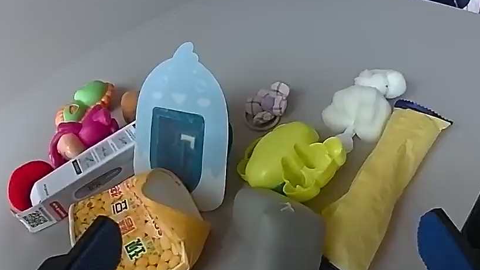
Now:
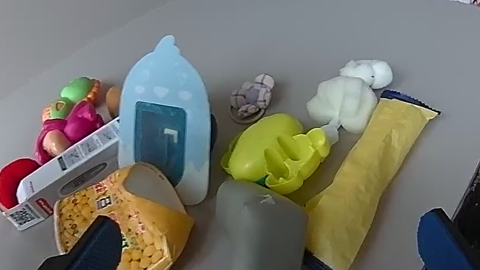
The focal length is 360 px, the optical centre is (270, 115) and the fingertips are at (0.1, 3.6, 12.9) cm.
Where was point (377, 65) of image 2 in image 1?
[391, 75]
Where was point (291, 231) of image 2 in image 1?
[308, 238]
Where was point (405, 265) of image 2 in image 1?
out of view
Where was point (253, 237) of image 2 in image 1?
[271, 244]
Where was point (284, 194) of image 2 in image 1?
[301, 201]
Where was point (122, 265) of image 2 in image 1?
[136, 269]
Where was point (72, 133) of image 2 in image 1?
[87, 137]
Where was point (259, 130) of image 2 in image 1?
[276, 138]
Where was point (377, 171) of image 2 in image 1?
[391, 180]
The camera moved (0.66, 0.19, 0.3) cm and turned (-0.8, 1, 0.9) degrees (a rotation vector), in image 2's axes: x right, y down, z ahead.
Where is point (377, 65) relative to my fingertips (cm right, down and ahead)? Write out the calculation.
Same point in image 1: (391, 75)
Lens distortion: small
With the camera's turn undone = (391, 75) rotated by (0.8, -1, -0.9) degrees = (384, 68)
Disparity in x = 384 - 377 = 7 px, too small to triangulate
Depth by eye ≈ 26.6 cm
Right of the camera ≈ 8.2 cm
Down from the camera ≈ -3.9 cm
Offset = (right, down, depth) - fingertips = (8.2, -3.9, 26.6) - (0.1, 3.6, 12.9) = (8.1, -7.5, 13.7) cm
If I closed now, would that point be between the fingertips? no
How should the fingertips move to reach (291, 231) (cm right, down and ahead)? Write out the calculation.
Same point in image 1: (308, 238)
Lens distortion: too large to triangulate
Depth by eye ≈ 15.3 cm
Right of the camera ≈ 0.9 cm
Down from the camera ≈ 5.1 cm
Offset = (right, down, depth) - fingertips = (0.9, 5.1, 15.3) - (0.1, 3.6, 12.9) = (0.8, 1.5, 2.4) cm
If I closed now, would that point be between the fingertips? no
